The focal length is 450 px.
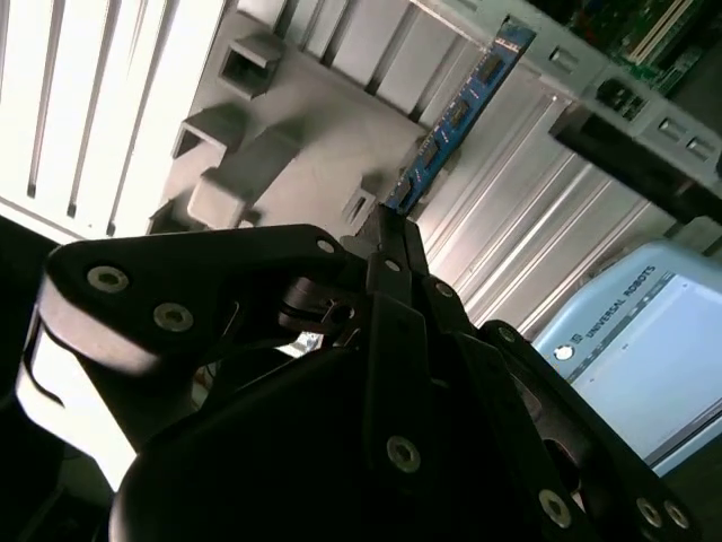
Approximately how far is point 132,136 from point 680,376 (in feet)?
1.812

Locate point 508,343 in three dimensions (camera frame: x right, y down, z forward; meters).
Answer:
(0.040, 0.021, 0.120)

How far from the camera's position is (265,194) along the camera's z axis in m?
0.391

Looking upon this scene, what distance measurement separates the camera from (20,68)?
14.40 inches

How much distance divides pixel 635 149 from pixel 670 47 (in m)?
0.154

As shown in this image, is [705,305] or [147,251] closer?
[147,251]

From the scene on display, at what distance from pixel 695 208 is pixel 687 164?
1.69 inches

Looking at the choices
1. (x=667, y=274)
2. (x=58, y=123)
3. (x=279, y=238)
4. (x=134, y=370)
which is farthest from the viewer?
(x=58, y=123)

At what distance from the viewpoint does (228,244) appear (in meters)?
0.098

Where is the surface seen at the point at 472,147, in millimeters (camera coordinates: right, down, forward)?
(90, -96, 359)

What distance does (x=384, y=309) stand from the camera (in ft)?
0.322

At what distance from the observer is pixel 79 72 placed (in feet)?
1.187

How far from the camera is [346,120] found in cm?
35.3

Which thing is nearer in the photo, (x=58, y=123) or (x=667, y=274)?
(x=667, y=274)

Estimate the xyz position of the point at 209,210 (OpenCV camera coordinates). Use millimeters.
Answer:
(-84, -32, 250)

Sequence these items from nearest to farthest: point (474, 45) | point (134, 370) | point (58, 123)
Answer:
point (134, 370), point (474, 45), point (58, 123)

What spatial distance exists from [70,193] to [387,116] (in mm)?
310

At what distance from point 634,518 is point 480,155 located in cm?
31.7

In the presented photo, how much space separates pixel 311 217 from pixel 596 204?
0.242 metres

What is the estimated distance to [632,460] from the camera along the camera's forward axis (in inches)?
3.72

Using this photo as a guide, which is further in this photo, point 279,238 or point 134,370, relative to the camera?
point 279,238

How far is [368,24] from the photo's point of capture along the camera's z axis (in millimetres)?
323

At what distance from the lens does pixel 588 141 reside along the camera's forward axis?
8.32 inches
